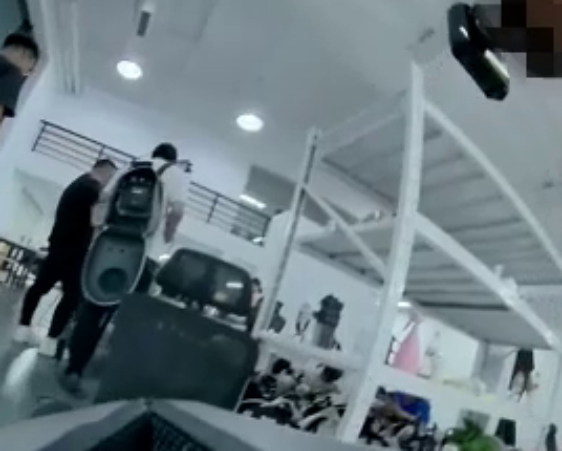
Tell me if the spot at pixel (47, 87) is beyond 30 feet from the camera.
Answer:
no
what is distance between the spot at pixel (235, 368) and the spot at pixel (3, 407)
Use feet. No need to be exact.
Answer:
~3 feet
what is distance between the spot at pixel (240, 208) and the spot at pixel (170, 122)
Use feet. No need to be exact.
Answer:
Just about 8 feet.
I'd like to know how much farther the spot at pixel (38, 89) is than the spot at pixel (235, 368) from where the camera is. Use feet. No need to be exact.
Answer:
The gap is 11 feet.
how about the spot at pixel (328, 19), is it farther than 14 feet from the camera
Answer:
no
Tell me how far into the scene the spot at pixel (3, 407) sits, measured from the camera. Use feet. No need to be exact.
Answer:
Somewhere near 3 feet.
